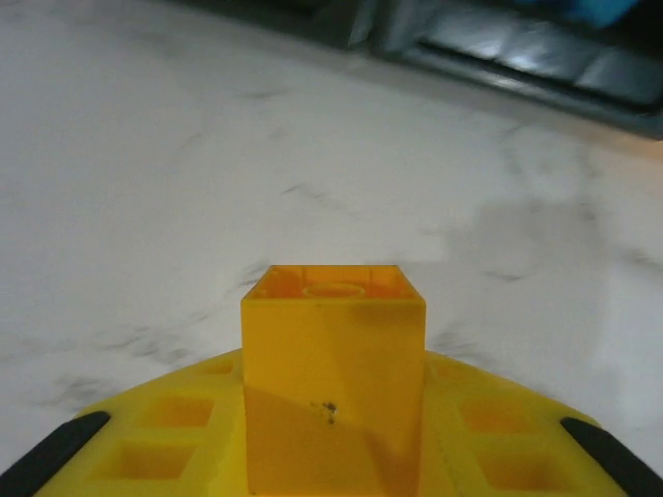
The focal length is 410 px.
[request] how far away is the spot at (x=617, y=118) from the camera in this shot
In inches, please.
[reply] I'd estimate 5.7 inches.
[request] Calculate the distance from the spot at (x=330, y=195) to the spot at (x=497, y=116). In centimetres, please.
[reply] I'd say 7.9 centimetres.
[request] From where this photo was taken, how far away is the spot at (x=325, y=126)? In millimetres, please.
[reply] Approximately 164 millimetres.
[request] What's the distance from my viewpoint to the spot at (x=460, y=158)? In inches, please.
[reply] That's 6.7 inches.
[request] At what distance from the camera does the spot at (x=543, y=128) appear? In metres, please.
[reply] Looks like 0.175 metres.
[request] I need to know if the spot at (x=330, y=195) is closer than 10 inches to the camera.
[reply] Yep.
